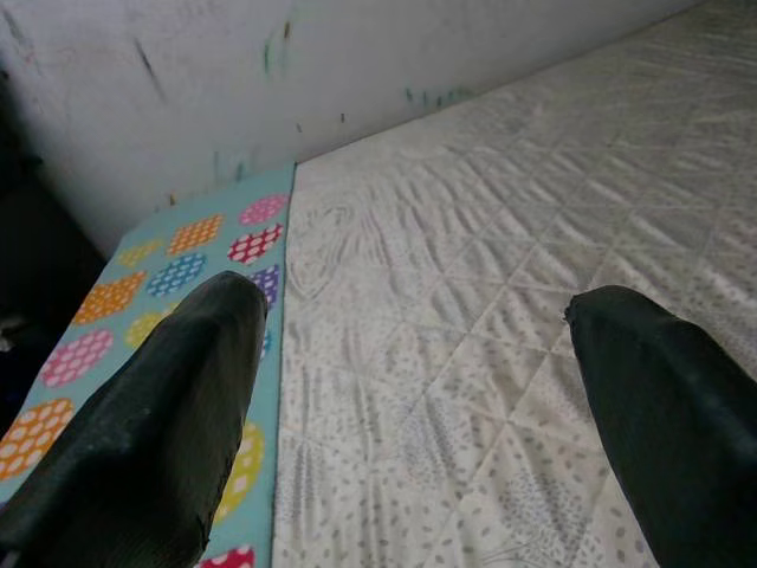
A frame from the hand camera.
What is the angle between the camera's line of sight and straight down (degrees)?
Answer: 56
